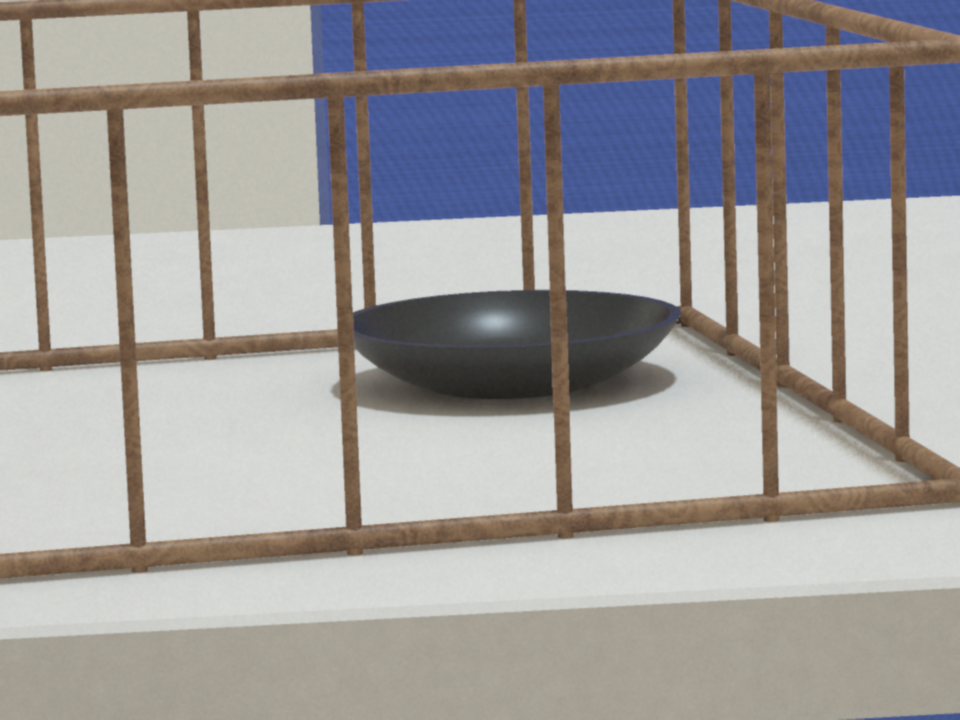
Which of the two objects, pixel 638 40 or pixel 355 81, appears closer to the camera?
pixel 355 81

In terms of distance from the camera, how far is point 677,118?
1073 millimetres

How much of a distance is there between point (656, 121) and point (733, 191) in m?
0.896

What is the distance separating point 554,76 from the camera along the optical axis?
79.1 cm

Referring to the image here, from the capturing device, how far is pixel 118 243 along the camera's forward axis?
30.69 inches

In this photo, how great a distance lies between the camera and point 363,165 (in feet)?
3.463

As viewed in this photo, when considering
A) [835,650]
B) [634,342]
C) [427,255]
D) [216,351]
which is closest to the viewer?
[835,650]

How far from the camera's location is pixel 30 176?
1037mm

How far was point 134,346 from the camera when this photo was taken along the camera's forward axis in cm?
78.4

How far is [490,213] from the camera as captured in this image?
1.918 m

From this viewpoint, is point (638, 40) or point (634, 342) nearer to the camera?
point (634, 342)

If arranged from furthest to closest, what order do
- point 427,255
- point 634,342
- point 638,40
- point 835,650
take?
point 638,40 → point 427,255 → point 634,342 → point 835,650

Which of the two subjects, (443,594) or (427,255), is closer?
(443,594)

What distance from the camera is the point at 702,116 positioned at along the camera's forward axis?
1918 millimetres

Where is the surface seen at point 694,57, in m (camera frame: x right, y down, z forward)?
(0.048, -0.067, 0.797)

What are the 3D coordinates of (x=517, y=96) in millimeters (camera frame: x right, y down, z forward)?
(11, -78, 1062)

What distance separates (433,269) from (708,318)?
0.178m

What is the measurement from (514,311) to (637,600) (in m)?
0.290

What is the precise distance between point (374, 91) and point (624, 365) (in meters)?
0.210

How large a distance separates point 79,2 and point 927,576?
37.2 cm

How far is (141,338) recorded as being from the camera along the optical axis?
43.24 inches

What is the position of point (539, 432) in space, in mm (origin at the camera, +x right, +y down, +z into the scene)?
(15, 19, 932)

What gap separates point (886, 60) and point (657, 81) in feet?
3.642
